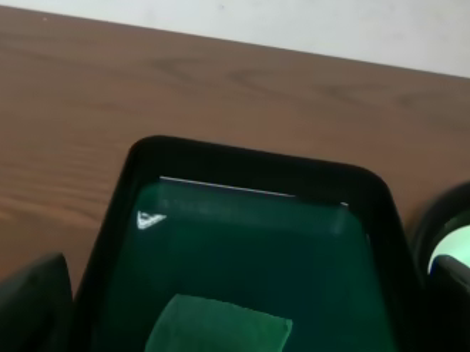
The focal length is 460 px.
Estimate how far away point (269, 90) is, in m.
0.515
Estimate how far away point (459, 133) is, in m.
0.515
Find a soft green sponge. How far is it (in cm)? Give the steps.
Pixel: (211, 335)
Endpoints: (151, 332), (288, 332)
Size in the image = 288 - 151 = 137 px
Actual size ≈ 6.8 cm
Depth = focal length · actual size / size in the image = 460 · 6.8 / 137 = 22.8 cm
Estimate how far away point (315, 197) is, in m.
0.354
